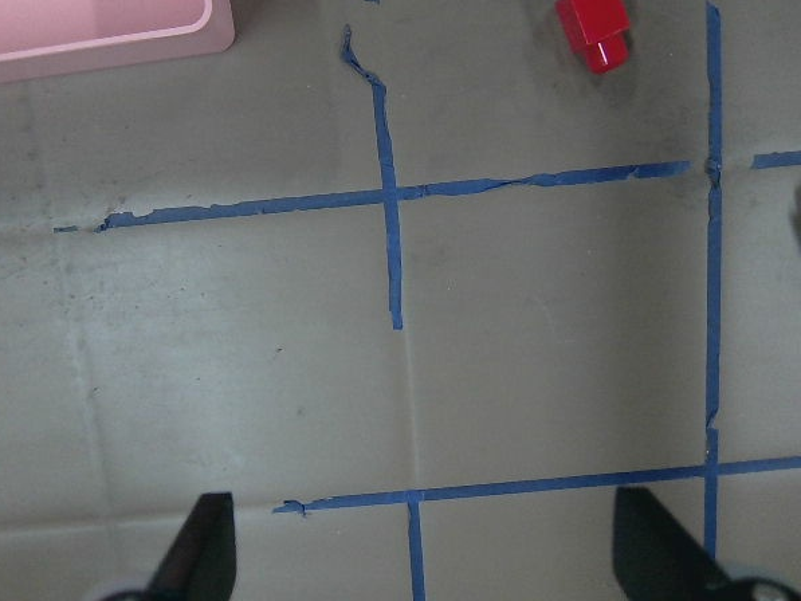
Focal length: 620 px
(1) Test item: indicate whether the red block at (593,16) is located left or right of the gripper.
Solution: Right.
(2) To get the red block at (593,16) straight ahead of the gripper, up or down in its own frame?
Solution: Up.
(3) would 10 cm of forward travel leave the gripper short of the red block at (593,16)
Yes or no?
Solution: Yes.
